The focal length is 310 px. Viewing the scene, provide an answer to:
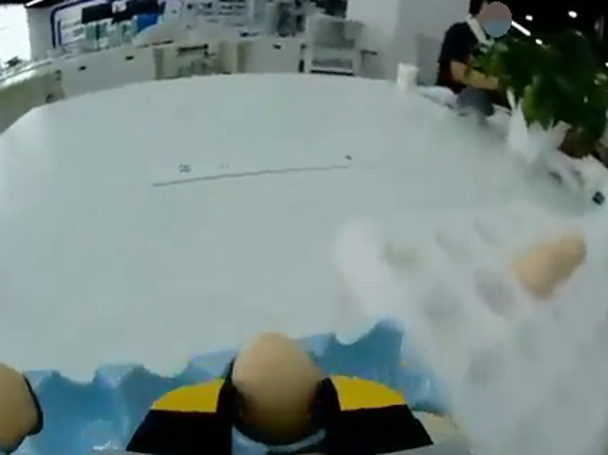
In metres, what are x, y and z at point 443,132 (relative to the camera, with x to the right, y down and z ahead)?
(0.289, -0.194, 0.561)

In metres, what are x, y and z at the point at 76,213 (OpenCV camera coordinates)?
(-0.224, -0.017, 0.243)

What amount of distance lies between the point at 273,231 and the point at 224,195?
7.1 cm

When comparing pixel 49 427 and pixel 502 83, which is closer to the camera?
pixel 49 427

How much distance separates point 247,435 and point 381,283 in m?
0.11

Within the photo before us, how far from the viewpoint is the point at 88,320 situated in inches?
6.18

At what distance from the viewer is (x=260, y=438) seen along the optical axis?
93 millimetres

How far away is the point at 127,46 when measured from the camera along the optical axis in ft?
5.80

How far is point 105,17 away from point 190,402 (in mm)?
6028

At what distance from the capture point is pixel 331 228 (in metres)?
0.26

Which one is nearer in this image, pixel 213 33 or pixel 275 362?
pixel 275 362

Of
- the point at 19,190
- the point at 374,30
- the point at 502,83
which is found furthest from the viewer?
the point at 374,30

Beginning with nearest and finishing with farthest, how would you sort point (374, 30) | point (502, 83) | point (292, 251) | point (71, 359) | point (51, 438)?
point (51, 438), point (71, 359), point (292, 251), point (502, 83), point (374, 30)

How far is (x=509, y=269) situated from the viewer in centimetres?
20.3

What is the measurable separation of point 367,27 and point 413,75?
8.898 ft

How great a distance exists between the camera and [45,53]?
3577 millimetres

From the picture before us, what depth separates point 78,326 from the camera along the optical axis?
152 millimetres

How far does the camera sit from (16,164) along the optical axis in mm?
322

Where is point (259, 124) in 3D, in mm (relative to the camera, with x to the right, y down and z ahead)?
(-67, -163, 459)

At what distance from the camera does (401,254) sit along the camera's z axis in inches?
7.82

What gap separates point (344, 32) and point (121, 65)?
6.460 feet

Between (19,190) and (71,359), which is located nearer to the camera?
(71,359)

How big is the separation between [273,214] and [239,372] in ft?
0.59
